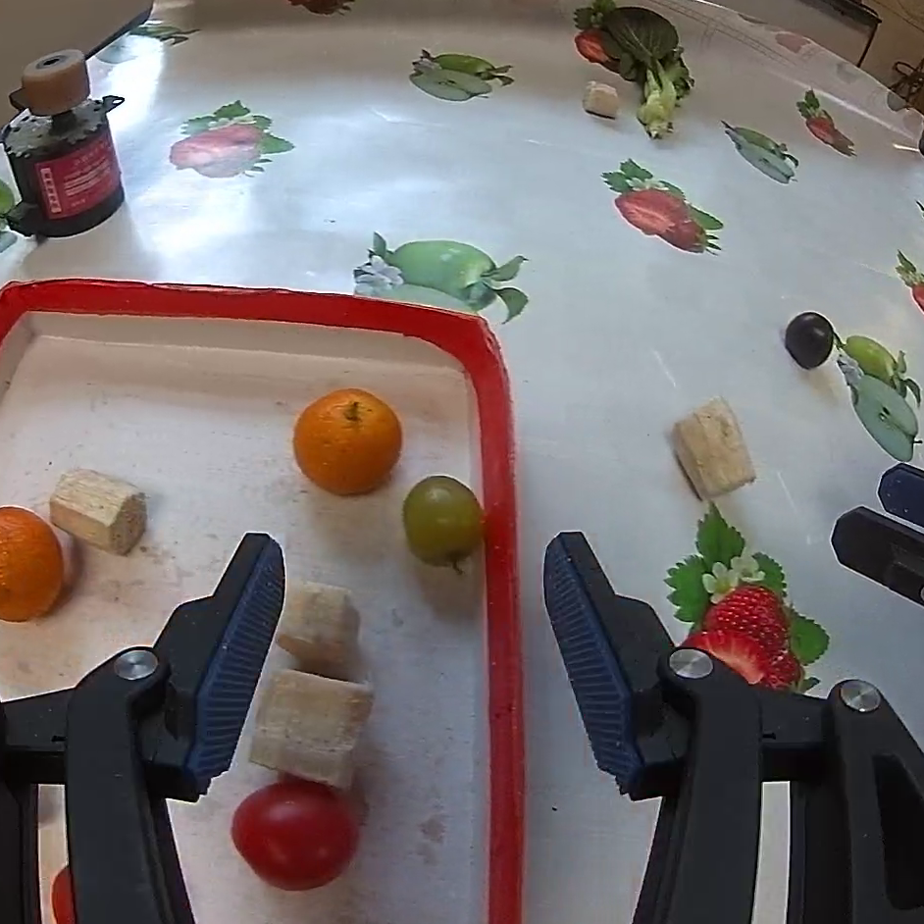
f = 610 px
Q: Someone meant to say 'the right one' of the pale sugarcane chunk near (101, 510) and the partly hidden orange near (346, 435), as the camera sees them, but said 'the left one' by mistake. Which did they intend, the pale sugarcane chunk or the partly hidden orange near (346, 435)? Return JSON.
A: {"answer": "the partly hidden orange"}
Q: Sliding the pale sugarcane chunk straight sideways in the image until it meets the partly hidden orange near (346, 435), which direction would it travel: left or right? Return JSON.
A: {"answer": "right"}
